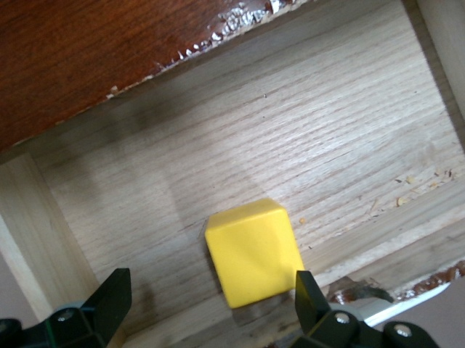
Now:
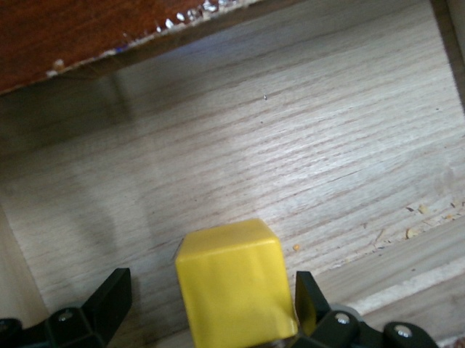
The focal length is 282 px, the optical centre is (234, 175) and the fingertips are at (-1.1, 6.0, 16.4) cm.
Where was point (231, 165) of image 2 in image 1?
[241, 155]
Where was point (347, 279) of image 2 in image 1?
[347, 242]
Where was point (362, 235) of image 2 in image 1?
[358, 206]
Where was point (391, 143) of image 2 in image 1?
[377, 125]
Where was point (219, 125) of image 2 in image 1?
[228, 123]
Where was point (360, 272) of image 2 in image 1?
[357, 236]
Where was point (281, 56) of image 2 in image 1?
[276, 60]
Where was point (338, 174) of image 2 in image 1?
[333, 155]
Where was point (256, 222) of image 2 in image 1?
[266, 200]
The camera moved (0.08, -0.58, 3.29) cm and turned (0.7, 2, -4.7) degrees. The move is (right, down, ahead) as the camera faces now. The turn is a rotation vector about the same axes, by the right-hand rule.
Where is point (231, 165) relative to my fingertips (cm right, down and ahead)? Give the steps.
In image 1: (241, 155)
Lens distortion: small
Corrected for the turn = (241, 155) rotated by (-0.7, -2, 4.7) degrees = (233, 159)
Disparity in y = 159 - 165 = -6 px, too small to triangulate
Estimated depth ≈ 17.3 cm
Right of the camera = (x - centre x) × depth / focal length = (231 - 234) × 17.3 / 282 = -0.2 cm
Down from the camera = (y - centre y) × depth / focal length = (165 - 175) × 17.3 / 282 = -0.6 cm
Offset = (right, down, depth) - fingertips = (-0.2, -0.6, 17.3) - (-1.1, 6.0, 16.4) = (0.9, -6.6, 0.9) cm
Would closing now pinch that exact spot? no
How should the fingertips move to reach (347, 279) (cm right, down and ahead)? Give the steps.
In image 1: (347, 242)
Lens distortion: small
Corrected for the turn = (347, 242) rotated by (-0.7, -2, 4.7) degrees = (330, 253)
Disparity in y = 253 - 279 = -26 px
Pixels from centre = 253 - 175 = 78 px
Depth = (focal length × move down - pixels from centre × move ahead) / disparity = (282 × (-0.58) - 78 × 3.29) / (-26) = (-163.56 - 256.62) / (-26) = -420.18 / (-26) = 16.2 cm
Right of the camera ≈ 6.6 cm
Down from the camera ≈ 6.1 cm
Offset = (right, down, depth) - fingertips = (6.6, 6.1, 16.2) - (-1.1, 6.0, 16.4) = (7.7, 0.1, -0.2) cm
Would closing now pinch that exact spot? no
